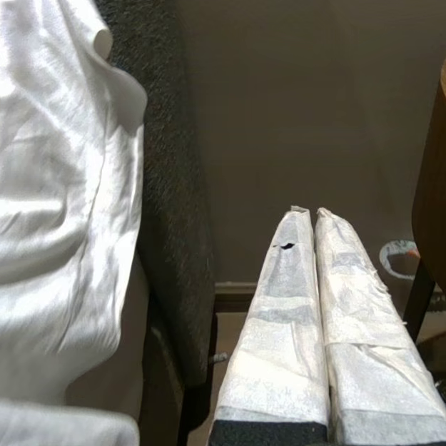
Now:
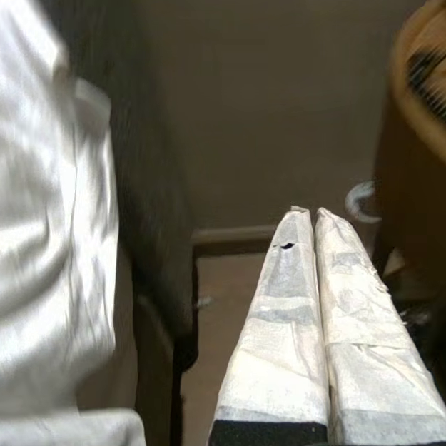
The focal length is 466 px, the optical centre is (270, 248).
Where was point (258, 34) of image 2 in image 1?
[300, 78]
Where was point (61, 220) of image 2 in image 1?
[81, 206]
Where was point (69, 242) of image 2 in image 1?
[85, 229]
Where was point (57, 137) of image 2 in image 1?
[89, 121]
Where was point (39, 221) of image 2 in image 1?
[57, 201]
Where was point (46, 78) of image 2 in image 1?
[85, 54]
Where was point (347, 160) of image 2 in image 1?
[383, 216]
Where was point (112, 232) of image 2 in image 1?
[132, 229]
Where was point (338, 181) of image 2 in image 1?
[371, 235]
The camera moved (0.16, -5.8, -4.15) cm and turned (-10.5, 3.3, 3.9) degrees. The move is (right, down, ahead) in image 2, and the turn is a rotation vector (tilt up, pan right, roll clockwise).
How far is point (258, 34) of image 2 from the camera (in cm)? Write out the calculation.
In image 1: (300, 78)
Lens distortion: small
Without the rotation = (300, 78) rotated by (10.5, -3.3, -3.9) degrees = (259, -27)
Shift in y = -27 - 34 = -61 px
Pixels from centre = -27 - 248 = -275 px
Depth = (focal length * move down - pixels from centre * move ahead) / shift = (466 * (-5.8) - (-275) * (-4.15)) / (-61) = (-2702.8 - 1141.25) / (-61) = -3844.05 / (-61) = 63.0 cm
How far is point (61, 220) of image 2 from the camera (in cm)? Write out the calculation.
In image 1: (81, 206)
Lens distortion: small
Without the rotation = (81, 206) rotated by (10.5, -3.3, -3.9) degrees = (37, 130)
Shift in y = 130 - 220 = -90 px
Pixels from centre = 130 - 248 = -118 px
Depth = (focal length * move down - pixels from centre * move ahead) / shift = (466 * (-5.8) - (-118) * (-4.15)) / (-90) = (-2702.8 - 489.7) / (-90) = -3192.5 / (-90) = 35.5 cm
